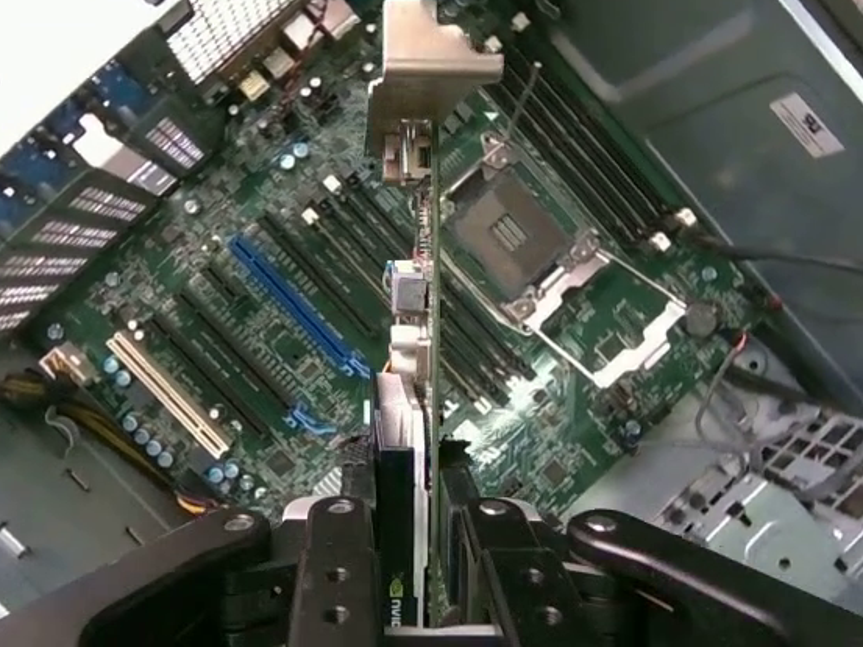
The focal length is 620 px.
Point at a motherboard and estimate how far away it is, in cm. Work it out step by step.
Position in the image: (230, 326)
Edges: (202, 94), (586, 488)
Span in pixels = sqrt((586 - 202)^2 + (488 - 94)^2) = 550 px
Actual span ≈ 30.4 cm
Distance = focal length * actual span / span in pixels = 620 * 30.4 / 550 = 34.3 cm
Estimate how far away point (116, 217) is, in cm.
30.2
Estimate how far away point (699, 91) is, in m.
0.284
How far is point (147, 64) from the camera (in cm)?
22.5
